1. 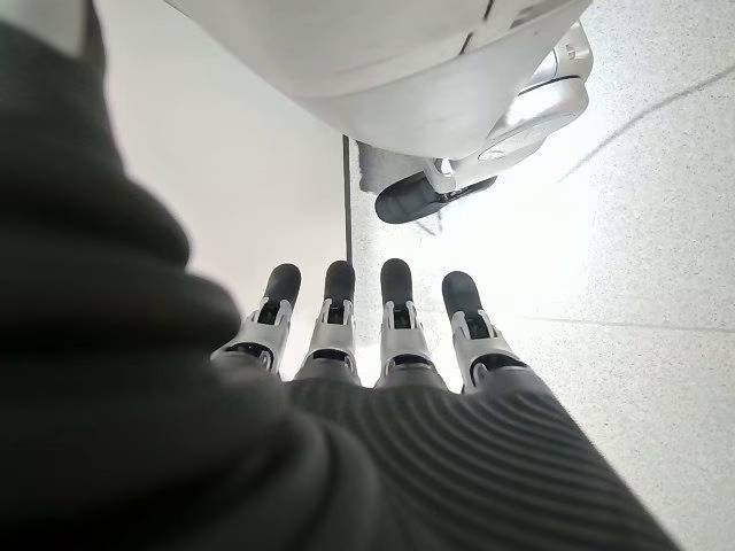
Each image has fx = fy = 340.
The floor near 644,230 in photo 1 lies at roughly 452mm from the camera.
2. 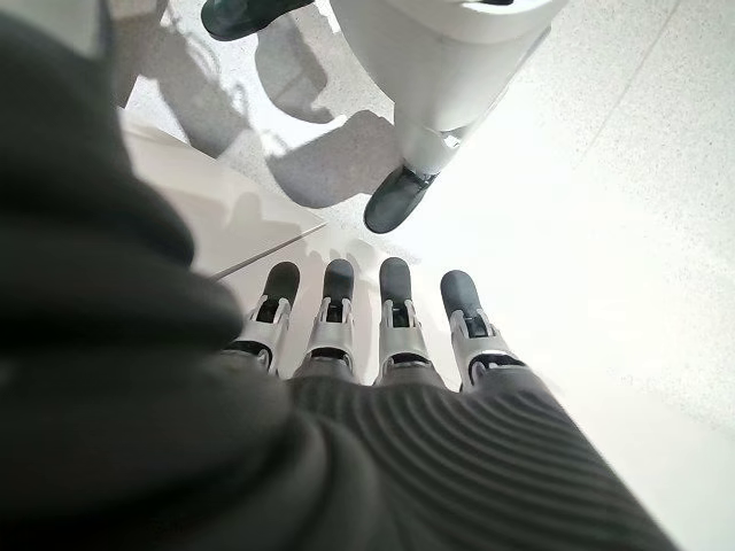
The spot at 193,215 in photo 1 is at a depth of 209mm.
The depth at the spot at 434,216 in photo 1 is 517mm.
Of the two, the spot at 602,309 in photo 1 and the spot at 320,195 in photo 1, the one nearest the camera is the spot at 320,195 in photo 1.
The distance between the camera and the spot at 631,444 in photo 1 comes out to 500mm.
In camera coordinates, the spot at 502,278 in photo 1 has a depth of 514mm.
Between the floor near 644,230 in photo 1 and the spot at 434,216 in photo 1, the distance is 271mm.
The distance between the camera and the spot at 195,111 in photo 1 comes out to 209mm.
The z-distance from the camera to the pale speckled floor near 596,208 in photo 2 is 525mm.
